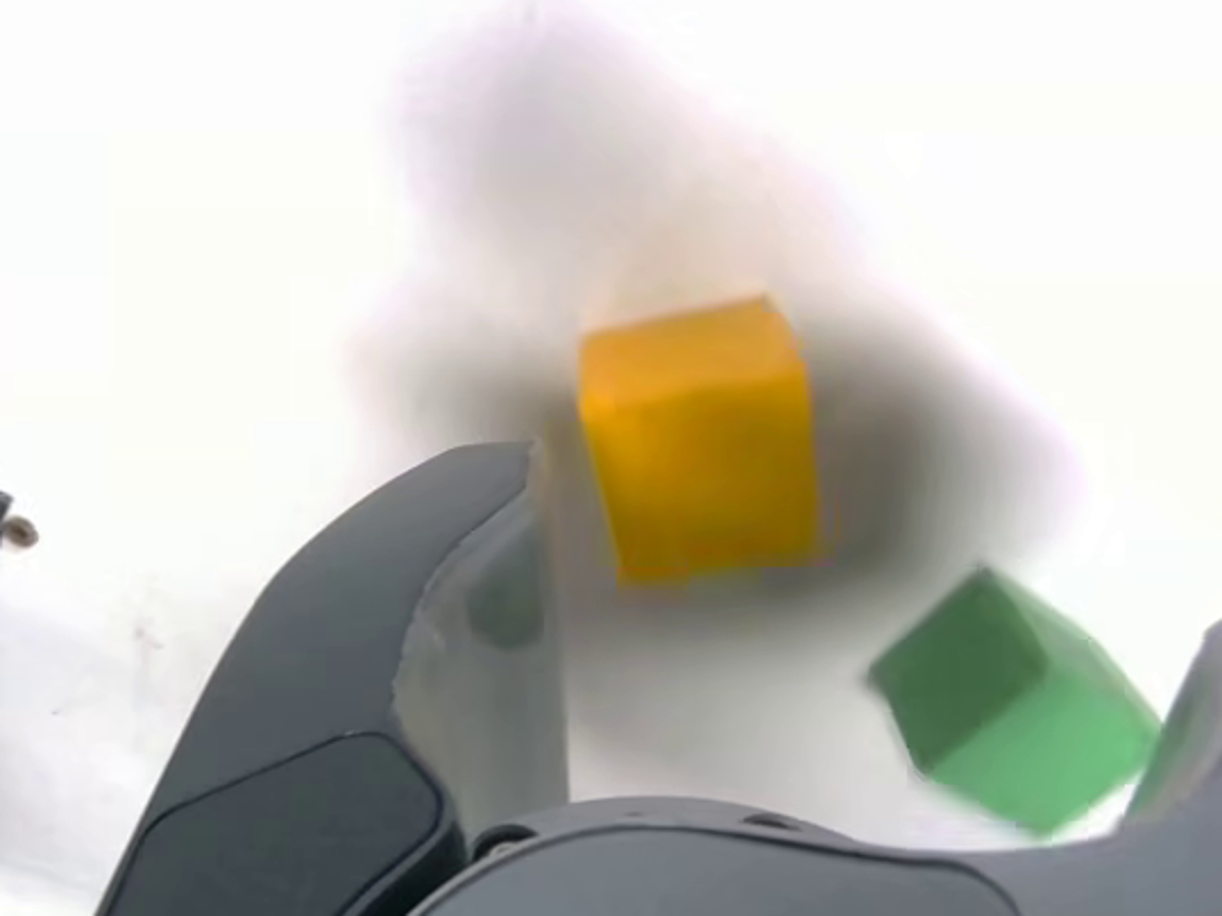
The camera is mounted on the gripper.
The camera's distance to the yellow cube at 697,395 comes out to 155 millimetres.
From the image, the width of the yellow cube at 697,395 is estimated at 39 millimetres.
